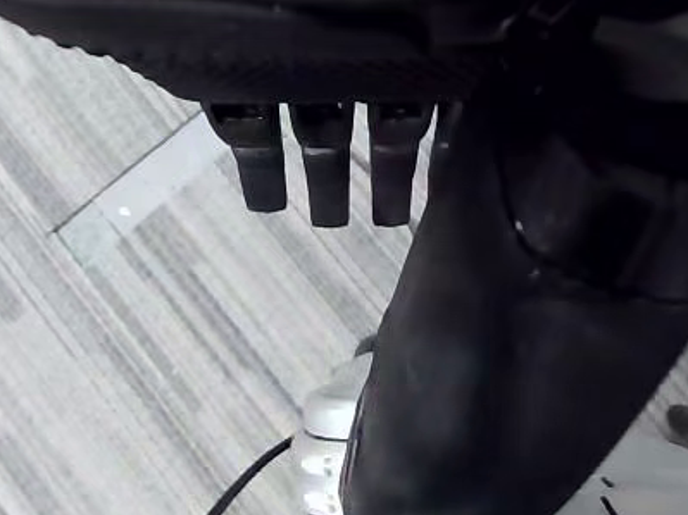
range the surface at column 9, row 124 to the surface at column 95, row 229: 20.4 centimeters
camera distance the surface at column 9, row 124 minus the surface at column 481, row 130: 74.1 centimeters
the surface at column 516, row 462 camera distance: 6.6 centimeters
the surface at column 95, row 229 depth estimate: 75.2 centimeters
